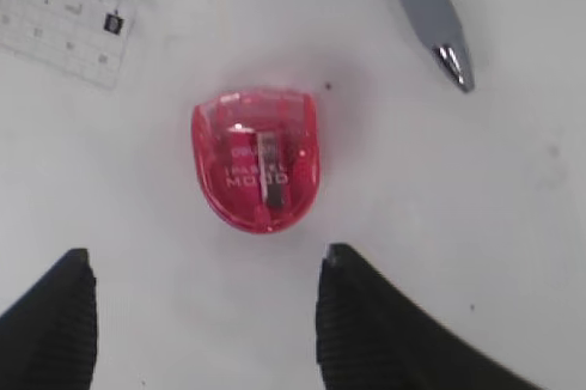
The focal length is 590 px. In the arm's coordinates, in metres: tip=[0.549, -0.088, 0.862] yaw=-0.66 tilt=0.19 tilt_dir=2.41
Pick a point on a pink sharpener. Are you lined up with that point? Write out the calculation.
Pink sharpener: at (257, 159)
Spot straight below the gripper: (235, 155)
Gap right in the image ≈ 0.006 m
Gap up in the image ≈ -0.001 m
Image right, in the arm's axes = (cos(yaw), sin(yaw)) = (cos(-0.66), sin(-0.66)) = (0.790, -0.613)
Image up, in the arm's axes = (-sin(yaw), cos(yaw)) = (0.613, 0.790)
Move = gap right * image right + gap up * image up = 0.006 * (0.790, -0.613) + (-0.001) * (0.613, 0.790) = (0.004, -0.004) m
New position = tip + move = (0.549, -0.088) + (0.004, -0.004) = (0.553, -0.092) m
Length of the move = sqrt(0.004^2 + (-0.004)^2) = 0.006 m
Lined up (within 0.02 m)? 0.006 < 0.02, so yes
